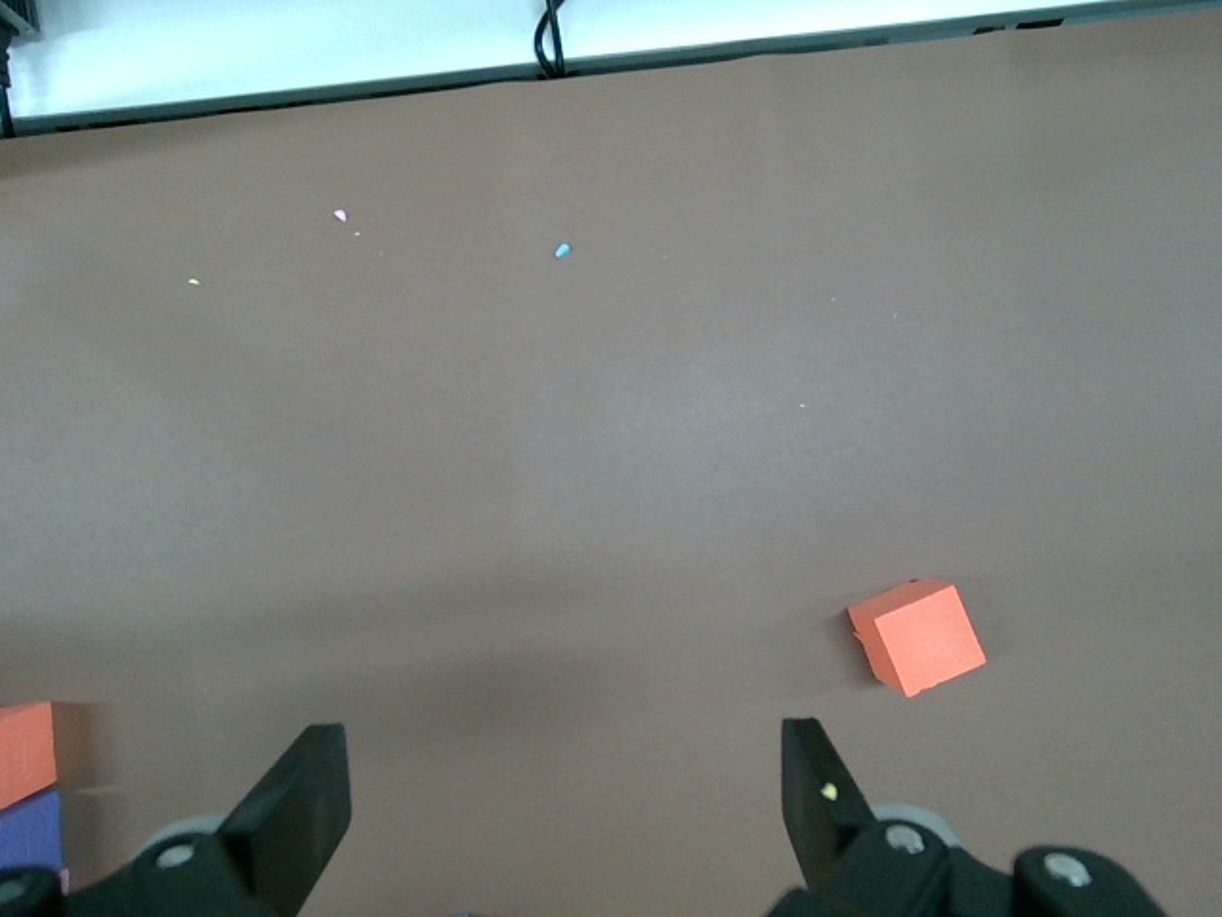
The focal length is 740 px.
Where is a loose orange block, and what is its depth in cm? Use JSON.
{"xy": [917, 635], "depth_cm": 50.6}
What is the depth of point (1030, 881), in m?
0.10
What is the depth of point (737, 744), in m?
0.56
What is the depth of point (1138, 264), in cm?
57.8
